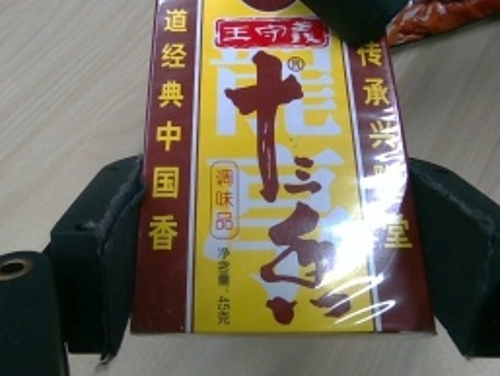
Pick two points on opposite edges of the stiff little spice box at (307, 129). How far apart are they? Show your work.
Actual size ≈ 5.0 cm
Edge pixels: (146, 129), (399, 129)
Apparent size = 399 - 146 = 253 px
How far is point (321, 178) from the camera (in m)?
0.079
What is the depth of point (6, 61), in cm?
26.8
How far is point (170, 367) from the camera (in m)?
0.154
